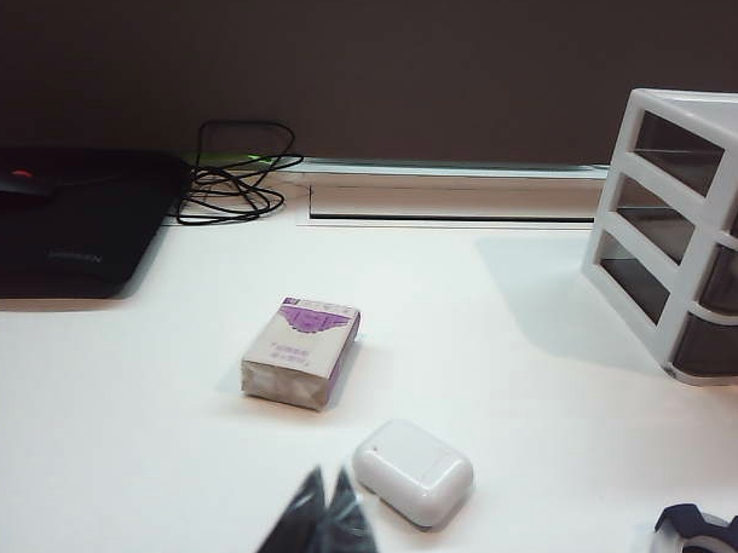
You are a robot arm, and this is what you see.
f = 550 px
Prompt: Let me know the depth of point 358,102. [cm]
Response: 64.1cm, roughly.

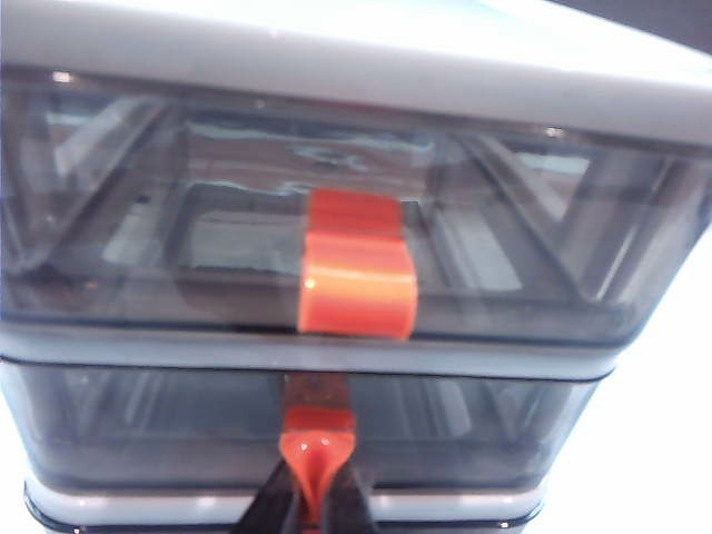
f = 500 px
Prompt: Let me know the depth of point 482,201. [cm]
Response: 8.5cm, roughly.

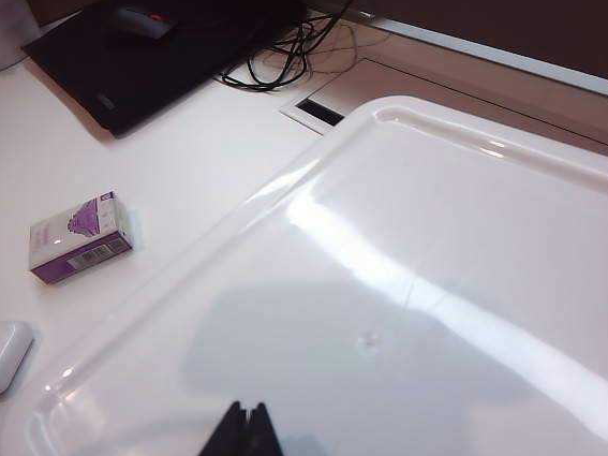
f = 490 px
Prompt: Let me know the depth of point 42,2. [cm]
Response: 79.1cm, roughly.

